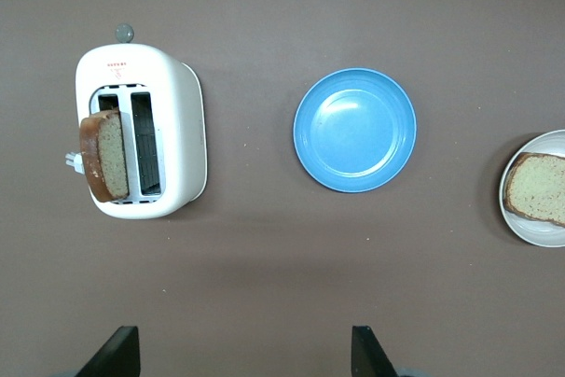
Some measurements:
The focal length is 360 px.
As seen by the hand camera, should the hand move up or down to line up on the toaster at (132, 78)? up
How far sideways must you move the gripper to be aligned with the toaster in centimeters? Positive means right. -15.8
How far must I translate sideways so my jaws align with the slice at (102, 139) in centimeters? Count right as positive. -17.6
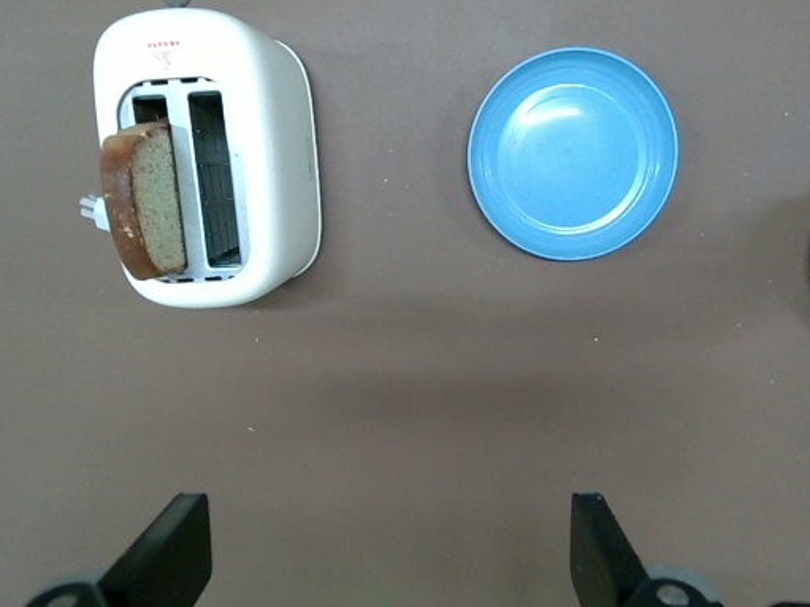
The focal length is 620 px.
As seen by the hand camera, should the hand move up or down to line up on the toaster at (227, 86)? up
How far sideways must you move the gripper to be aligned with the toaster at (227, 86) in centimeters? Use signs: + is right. -13.7
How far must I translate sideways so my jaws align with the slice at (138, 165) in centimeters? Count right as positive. -18.1
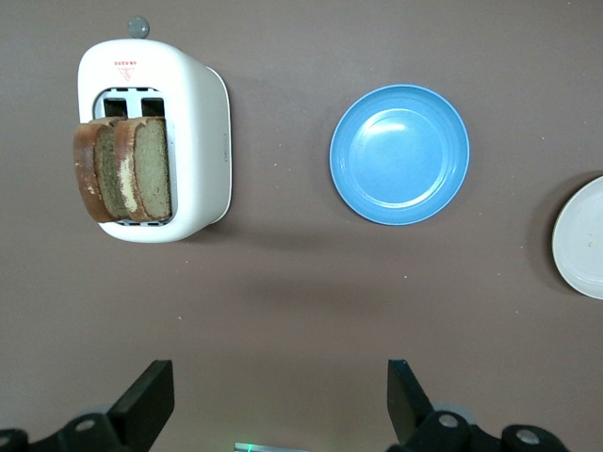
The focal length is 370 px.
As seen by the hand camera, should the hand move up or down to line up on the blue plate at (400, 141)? up
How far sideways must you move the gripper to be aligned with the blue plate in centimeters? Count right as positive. 15.0
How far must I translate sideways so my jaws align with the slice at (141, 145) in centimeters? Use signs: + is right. -14.7
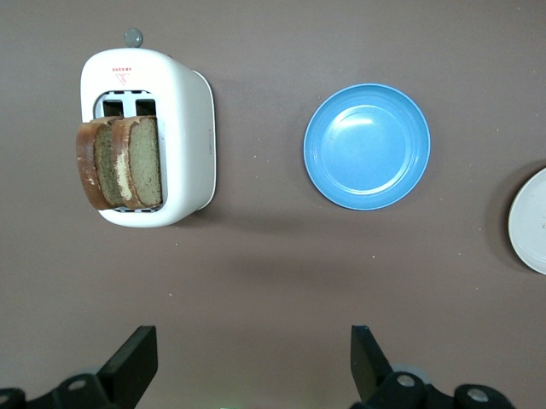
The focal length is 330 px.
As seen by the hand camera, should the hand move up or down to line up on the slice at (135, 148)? up
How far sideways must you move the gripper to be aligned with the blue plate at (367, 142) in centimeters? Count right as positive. 15.8
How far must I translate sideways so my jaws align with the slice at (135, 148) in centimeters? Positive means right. -14.2
